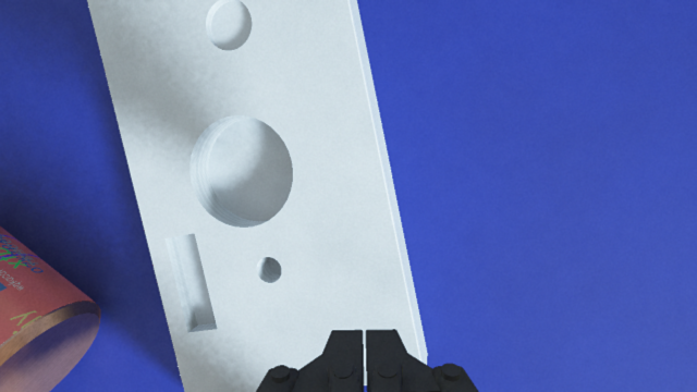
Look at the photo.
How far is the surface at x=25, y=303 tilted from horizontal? about 76°
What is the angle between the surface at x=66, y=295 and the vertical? about 14°
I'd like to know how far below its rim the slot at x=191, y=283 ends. about 0.8 cm
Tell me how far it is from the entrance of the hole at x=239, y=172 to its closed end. about 1.5 cm
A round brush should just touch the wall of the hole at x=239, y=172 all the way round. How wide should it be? about 4.8 cm
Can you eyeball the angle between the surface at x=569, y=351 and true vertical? about 90°
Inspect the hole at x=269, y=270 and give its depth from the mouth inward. about 1.2 cm
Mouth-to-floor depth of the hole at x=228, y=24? about 0.4 cm
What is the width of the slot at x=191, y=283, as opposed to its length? about 1.6 cm
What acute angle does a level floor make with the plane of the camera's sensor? about 14°
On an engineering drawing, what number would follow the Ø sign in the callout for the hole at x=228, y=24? about 2.1 cm
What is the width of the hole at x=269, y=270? about 1.2 cm
